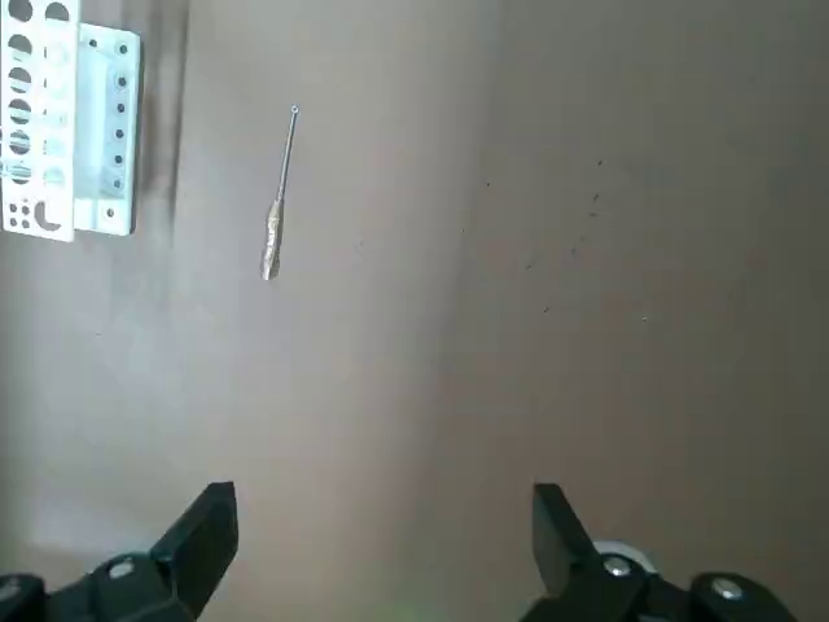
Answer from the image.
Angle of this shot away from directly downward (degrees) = 12
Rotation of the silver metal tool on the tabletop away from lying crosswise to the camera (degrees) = 80
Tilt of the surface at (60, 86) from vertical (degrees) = 82
